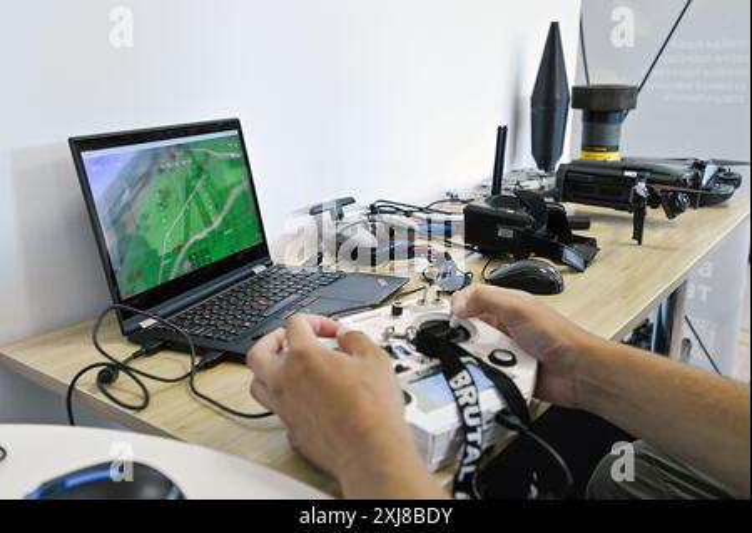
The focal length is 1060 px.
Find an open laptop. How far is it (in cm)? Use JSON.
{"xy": [198, 239], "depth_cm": 120.1}
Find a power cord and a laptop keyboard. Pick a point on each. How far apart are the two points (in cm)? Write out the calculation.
Power cord: pixel (139, 375), depth: about 103.5 cm
Laptop keyboard: pixel (251, 303), depth: about 117.8 cm
Difference across the image: about 11.3 cm
Depth difference = 117.8 - 103.5 = 14.3 cm
Straight-line distance = sqrt(difference across the image^2 + depth difference^2) = sqrt(11.3^2 + 14.3^2) = 18.2 cm
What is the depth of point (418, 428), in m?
0.875
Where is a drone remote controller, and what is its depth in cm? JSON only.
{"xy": [430, 376], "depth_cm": 94.5}
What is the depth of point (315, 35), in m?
1.430
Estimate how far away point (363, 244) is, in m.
1.394
